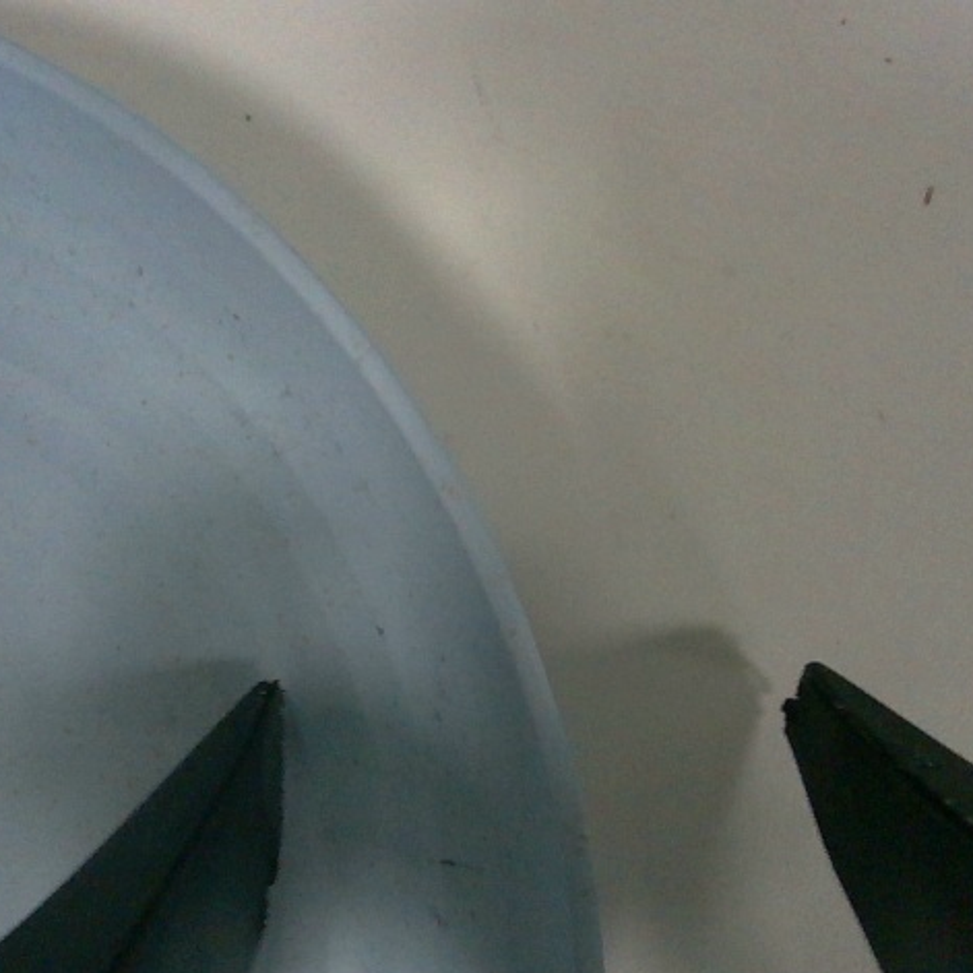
Q: in the gripper frame, how should the end effector translate to align with the light blue round matte plate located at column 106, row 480 in cm? 4.9 cm to the left, 2.1 cm up.
Along the gripper's pointing direction, would the light blue round matte plate lie beyond a 3 cm advance? Answer yes or no. No.
